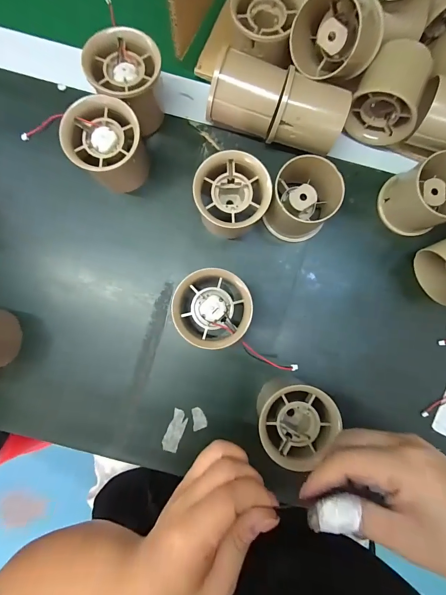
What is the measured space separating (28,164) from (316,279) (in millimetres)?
295

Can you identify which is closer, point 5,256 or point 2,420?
point 2,420

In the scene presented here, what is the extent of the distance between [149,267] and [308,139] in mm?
203

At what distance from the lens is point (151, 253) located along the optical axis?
0.343 meters

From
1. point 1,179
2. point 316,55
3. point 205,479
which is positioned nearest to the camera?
point 205,479

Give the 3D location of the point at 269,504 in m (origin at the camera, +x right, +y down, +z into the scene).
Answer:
(0.026, 0.116, 0.177)

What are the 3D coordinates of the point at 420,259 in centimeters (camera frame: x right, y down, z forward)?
(16.3, -3.2, 25.4)

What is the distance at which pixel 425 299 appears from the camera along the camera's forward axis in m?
0.267

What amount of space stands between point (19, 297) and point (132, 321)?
0.104 metres

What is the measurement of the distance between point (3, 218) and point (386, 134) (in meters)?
0.352

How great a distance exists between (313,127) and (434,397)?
0.803ft

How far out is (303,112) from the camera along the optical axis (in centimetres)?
22.5

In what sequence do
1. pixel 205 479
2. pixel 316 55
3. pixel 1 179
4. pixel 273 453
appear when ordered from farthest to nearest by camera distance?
pixel 1 179, pixel 316 55, pixel 273 453, pixel 205 479

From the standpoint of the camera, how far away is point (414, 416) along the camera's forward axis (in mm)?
266

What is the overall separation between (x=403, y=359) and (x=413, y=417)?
0.048 metres

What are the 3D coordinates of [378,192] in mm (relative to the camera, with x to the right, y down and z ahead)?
(138, -93, 270)

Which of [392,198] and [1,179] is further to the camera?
[1,179]

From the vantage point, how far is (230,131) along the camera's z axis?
0.896 feet

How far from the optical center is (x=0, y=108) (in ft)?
0.907

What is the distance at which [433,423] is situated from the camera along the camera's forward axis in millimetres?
265

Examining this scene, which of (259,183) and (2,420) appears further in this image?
(2,420)

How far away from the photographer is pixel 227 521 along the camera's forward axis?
0.163 meters

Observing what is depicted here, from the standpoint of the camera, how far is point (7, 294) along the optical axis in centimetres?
28.5
